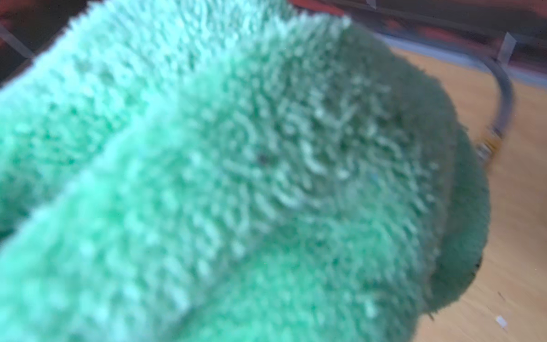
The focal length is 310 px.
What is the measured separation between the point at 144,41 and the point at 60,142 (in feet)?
0.068

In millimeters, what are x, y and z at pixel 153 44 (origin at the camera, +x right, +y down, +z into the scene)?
(-20, -20, 51)

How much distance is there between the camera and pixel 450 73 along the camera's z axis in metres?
0.486

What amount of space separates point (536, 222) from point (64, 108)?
1.537 feet

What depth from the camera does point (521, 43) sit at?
43.5cm

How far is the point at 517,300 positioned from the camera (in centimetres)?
33.8

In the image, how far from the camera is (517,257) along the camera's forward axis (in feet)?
1.162

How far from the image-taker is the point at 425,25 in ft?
1.662

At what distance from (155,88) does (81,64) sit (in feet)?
0.041

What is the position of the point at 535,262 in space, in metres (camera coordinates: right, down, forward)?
(0.292, 0.095, 0.348)

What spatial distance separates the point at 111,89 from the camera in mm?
50

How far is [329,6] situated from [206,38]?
0.633 meters

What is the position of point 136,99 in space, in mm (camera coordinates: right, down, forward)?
(-23, -11, 51)

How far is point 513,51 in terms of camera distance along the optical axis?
1.475ft

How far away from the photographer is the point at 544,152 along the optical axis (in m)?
0.396

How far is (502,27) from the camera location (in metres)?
0.433
